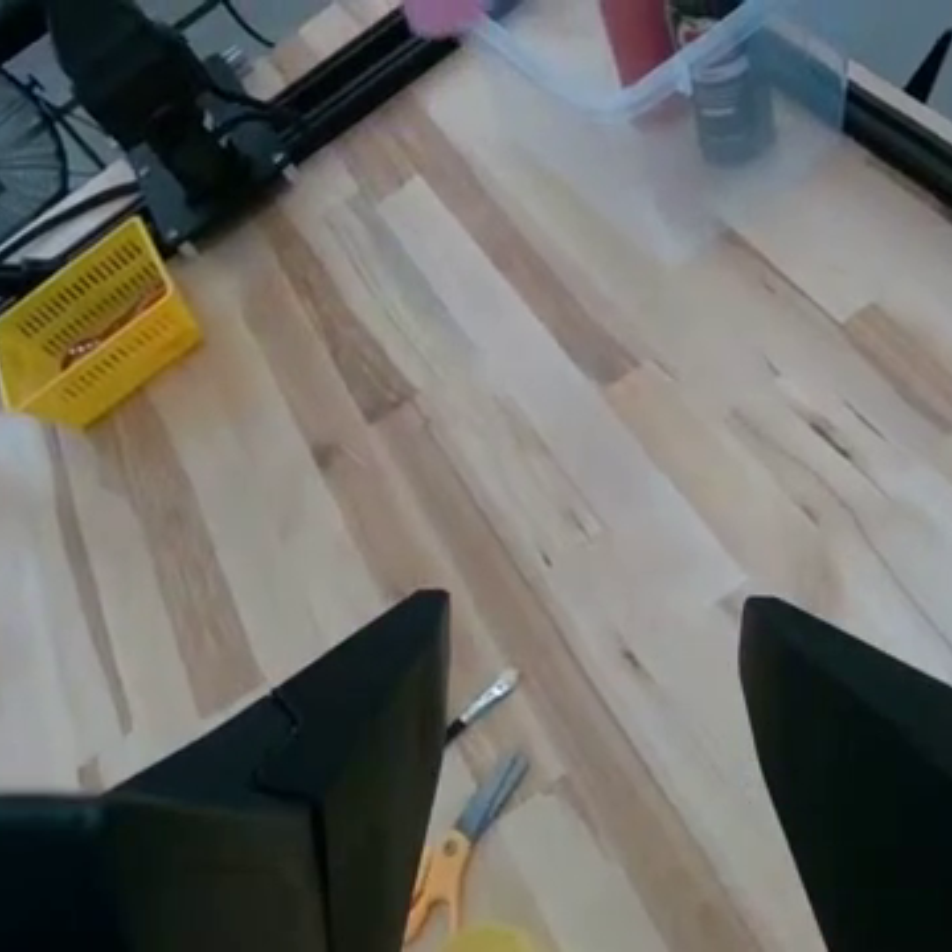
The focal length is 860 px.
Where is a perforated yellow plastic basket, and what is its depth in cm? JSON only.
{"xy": [130, 331], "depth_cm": 63.0}
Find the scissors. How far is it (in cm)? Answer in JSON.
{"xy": [448, 860], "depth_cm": 42.3}
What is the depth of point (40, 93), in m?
2.20
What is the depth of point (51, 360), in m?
0.70
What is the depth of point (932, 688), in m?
0.08
